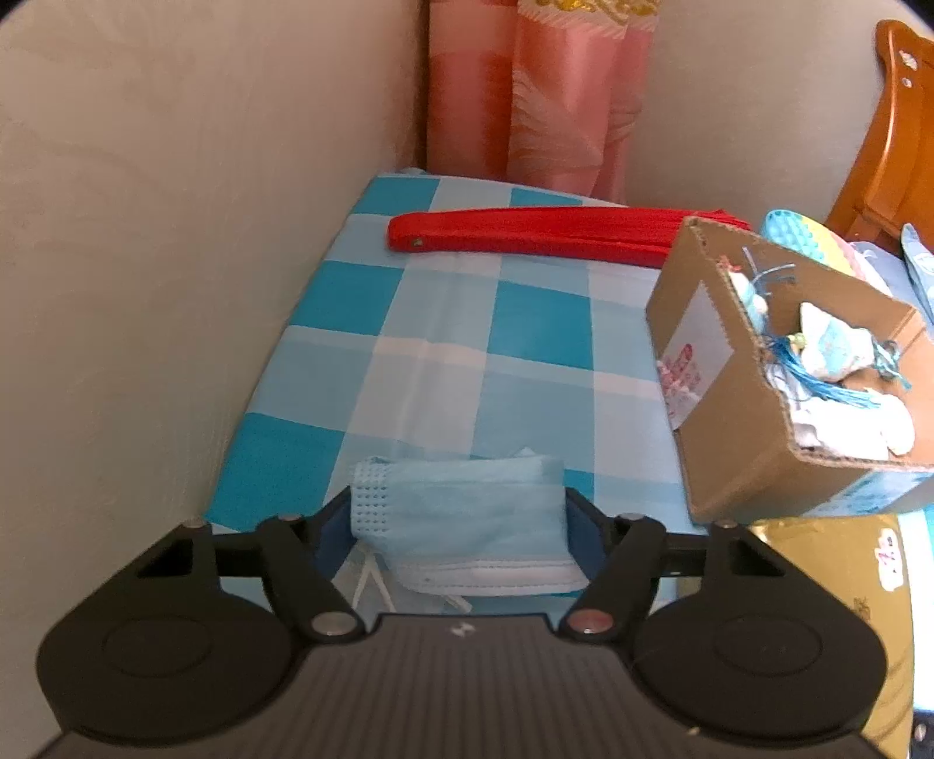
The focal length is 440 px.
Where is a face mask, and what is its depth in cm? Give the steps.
Location: (452, 528)
Edge pixels: (351, 529), (566, 524)
Span in pixels = sqrt((566 - 351)^2 + (529 - 524)^2) = 215 px
Actual span: about 6.3 cm
Distance = focal length * actual span / span in pixels = 440 * 6.3 / 215 = 12.9 cm
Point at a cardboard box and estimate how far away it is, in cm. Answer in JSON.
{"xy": [744, 467], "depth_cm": 13.4}
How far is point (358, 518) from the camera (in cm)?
12.0
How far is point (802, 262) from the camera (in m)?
0.189
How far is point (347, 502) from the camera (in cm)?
12.1
